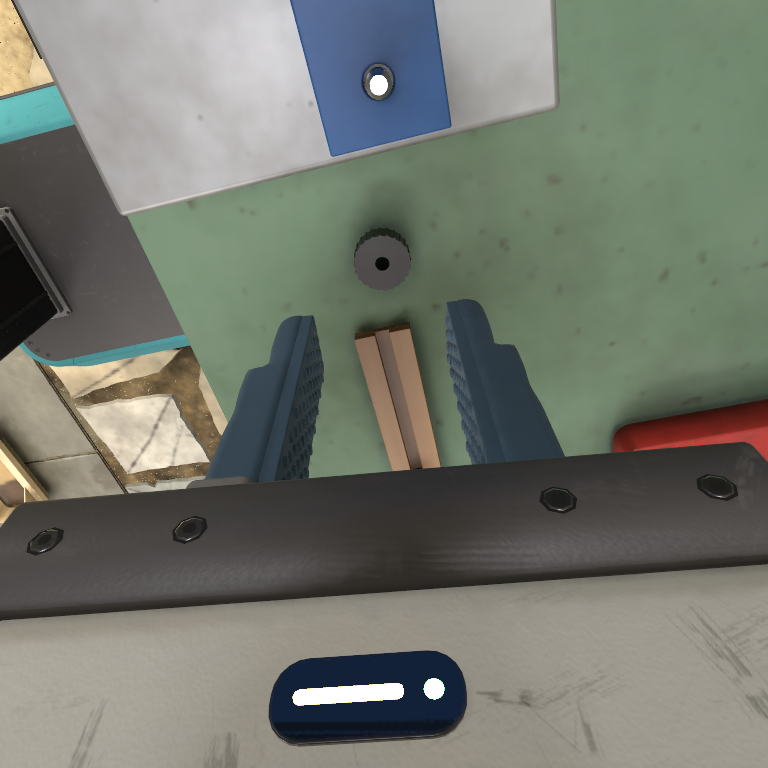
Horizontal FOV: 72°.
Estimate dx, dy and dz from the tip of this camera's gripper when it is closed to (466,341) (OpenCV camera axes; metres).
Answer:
(0.022, 0.004, -0.028)

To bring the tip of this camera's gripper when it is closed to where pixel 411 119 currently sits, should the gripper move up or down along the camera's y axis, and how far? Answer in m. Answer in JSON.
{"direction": "up", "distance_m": 0.052}

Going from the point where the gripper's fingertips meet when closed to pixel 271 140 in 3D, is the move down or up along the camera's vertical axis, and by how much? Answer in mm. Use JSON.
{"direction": "up", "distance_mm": 50}

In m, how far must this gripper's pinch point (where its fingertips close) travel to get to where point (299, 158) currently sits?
0.056

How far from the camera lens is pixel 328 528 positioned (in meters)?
0.070

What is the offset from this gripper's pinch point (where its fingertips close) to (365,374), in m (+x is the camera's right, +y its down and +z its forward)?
(-0.010, 0.010, 0.125)

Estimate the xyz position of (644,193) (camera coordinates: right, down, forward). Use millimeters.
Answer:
(122, -89, 245)

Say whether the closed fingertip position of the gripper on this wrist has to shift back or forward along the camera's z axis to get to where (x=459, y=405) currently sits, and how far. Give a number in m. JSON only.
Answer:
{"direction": "back", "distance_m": 0.027}

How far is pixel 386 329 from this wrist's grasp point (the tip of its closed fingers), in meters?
0.116

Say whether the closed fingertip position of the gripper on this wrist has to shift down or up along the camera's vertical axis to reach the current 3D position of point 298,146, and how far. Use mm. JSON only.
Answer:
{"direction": "up", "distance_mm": 49}

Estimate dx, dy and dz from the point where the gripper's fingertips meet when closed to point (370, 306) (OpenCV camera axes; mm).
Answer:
(-7, -26, 111)

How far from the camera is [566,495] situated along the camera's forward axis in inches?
2.77

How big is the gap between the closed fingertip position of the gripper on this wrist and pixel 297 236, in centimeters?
11.5

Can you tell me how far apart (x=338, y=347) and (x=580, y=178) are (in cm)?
14.5

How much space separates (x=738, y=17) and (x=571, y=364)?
0.538 feet

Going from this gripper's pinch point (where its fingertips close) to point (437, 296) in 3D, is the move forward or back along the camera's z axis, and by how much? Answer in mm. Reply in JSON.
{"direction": "forward", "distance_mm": 109}

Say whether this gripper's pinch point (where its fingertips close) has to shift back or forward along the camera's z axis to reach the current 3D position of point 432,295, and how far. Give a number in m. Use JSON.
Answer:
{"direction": "forward", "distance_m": 0.109}

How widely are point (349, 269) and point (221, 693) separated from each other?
229mm

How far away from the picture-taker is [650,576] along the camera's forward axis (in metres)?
0.060

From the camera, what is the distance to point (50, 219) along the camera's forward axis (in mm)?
808
